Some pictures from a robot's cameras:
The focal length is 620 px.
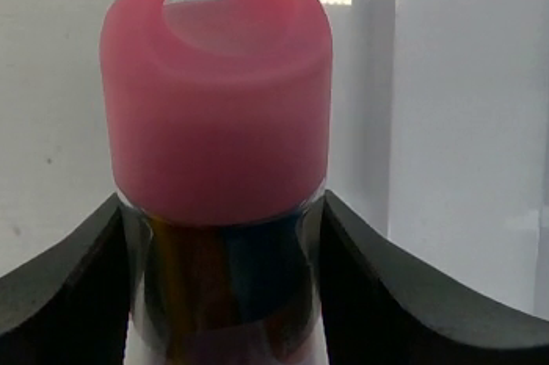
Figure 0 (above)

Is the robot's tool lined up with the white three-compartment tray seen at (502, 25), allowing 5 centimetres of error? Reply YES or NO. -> NO
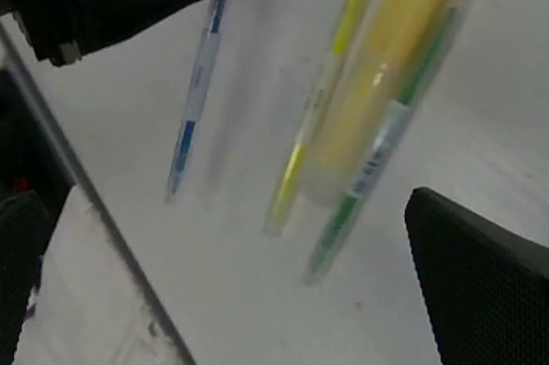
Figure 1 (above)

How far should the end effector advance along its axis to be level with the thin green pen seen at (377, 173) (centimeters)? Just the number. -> 7.4
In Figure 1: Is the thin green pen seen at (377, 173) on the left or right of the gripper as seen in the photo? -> right
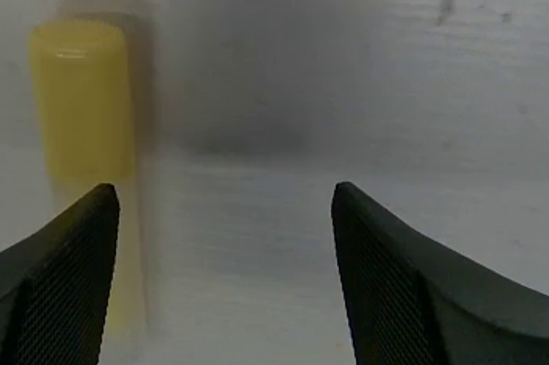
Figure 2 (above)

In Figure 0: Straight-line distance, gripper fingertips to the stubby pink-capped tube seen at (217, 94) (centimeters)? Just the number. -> 4.8
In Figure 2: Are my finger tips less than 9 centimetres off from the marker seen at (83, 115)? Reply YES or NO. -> YES
